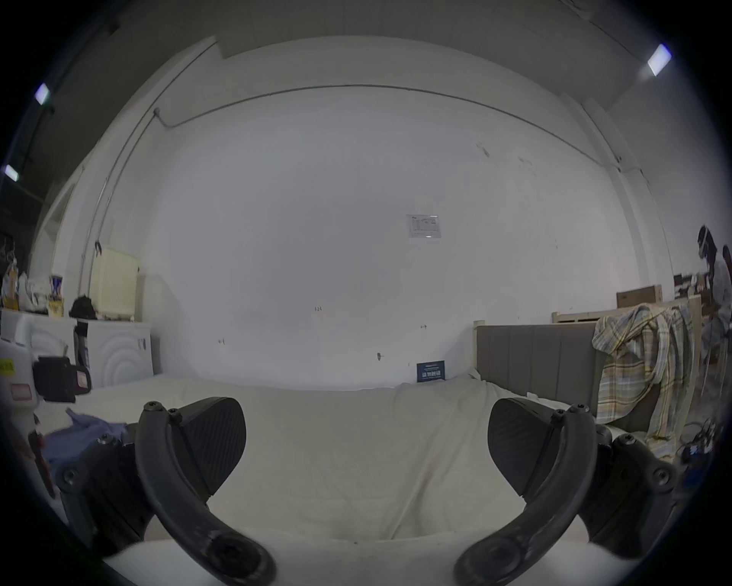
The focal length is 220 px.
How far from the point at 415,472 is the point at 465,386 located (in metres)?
0.693

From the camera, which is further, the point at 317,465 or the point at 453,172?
the point at 453,172

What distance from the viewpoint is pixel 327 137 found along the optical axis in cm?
140.2

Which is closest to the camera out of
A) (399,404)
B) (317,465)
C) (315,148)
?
(317,465)

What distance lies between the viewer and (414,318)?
1.244 m

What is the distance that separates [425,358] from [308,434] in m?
0.832

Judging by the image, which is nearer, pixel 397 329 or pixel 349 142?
pixel 397 329

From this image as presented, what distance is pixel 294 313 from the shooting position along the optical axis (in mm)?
1206

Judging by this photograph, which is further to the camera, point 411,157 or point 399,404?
point 411,157

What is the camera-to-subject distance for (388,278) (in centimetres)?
126.8

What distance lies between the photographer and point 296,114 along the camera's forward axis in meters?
1.437

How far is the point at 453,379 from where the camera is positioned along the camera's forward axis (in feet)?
3.713

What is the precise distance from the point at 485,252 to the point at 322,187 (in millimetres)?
1200

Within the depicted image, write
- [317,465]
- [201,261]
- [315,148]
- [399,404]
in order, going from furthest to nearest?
[315,148] > [201,261] > [399,404] > [317,465]

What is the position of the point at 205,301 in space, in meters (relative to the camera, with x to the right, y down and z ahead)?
(-1.063, 0.055, 1.179)

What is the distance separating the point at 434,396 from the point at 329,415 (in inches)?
18.67

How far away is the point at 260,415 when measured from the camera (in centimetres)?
68.5

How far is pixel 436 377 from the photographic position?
3.925 ft

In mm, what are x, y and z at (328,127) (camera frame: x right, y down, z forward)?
(-310, -1352, 1420)

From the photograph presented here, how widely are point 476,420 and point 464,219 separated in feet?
4.151

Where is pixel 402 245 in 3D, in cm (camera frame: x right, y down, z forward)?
(22.4, -29.7, 130.5)

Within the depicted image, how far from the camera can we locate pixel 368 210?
132.5 cm

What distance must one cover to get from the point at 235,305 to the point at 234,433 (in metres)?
1.353
